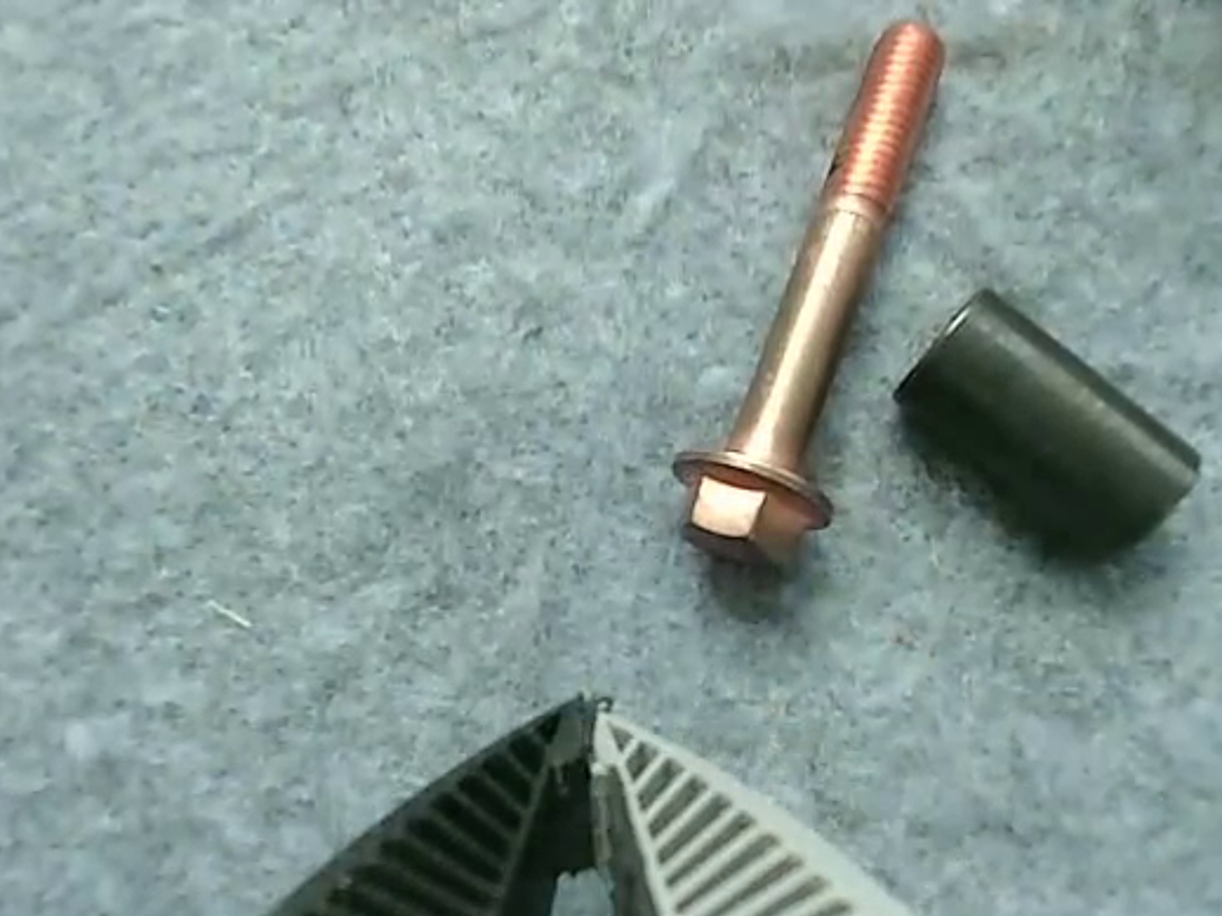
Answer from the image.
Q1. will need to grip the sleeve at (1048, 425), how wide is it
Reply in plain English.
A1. The sleeve at (1048, 425) measures 19 millimetres across.

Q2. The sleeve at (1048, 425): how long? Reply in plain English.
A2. A ruler laid along the sleeve at (1048, 425) would read about 34 millimetres.

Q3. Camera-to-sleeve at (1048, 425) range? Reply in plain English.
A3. Along the camera's viewing axis, the sleeve at (1048, 425) is 127 millimetres out.

